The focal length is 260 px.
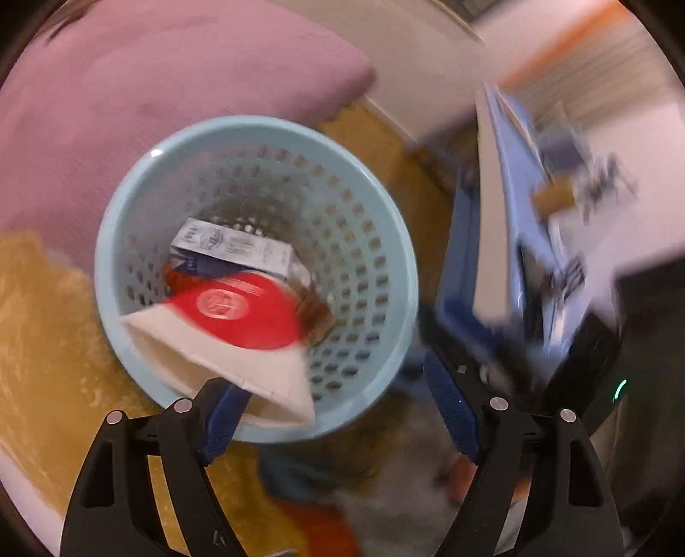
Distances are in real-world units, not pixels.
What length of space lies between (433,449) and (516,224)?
1.20m

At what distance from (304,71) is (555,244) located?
2.685ft

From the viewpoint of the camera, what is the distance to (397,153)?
153.5cm

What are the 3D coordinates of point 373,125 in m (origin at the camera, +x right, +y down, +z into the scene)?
(0.204, -1.039, 1.497)

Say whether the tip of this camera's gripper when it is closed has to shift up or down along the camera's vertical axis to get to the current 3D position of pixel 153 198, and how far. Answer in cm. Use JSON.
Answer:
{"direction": "up", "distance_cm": 10.1}

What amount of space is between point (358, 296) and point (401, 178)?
1397mm

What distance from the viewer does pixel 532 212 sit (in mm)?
506

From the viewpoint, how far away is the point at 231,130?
17.7cm

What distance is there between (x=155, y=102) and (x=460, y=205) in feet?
5.12

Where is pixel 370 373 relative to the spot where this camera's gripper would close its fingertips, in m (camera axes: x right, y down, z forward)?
(0.023, 0.042, 0.084)

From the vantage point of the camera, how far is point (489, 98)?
78.4cm

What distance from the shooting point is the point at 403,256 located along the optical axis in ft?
0.81

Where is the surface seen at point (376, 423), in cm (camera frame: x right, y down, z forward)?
(14.5, 60.8, 103.0)

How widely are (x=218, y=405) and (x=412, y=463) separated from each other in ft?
4.41

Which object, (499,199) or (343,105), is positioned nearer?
(499,199)

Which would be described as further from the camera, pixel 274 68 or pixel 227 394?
pixel 274 68

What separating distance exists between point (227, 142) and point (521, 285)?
42.8 centimetres

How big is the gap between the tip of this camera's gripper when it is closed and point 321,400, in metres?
0.10

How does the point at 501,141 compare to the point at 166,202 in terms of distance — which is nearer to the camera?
the point at 166,202

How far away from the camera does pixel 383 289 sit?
267 mm

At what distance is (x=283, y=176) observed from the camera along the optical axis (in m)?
0.26

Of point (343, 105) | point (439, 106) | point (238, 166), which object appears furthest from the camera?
point (439, 106)

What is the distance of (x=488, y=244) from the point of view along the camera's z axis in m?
0.47

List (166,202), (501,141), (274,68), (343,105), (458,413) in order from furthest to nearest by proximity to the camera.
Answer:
(343,105)
(501,141)
(274,68)
(166,202)
(458,413)

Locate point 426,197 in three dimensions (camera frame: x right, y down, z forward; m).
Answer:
(0.537, -0.556, 1.570)

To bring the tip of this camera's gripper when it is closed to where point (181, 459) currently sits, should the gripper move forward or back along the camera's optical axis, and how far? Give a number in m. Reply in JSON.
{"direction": "back", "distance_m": 0.082}

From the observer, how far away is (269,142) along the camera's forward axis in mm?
210
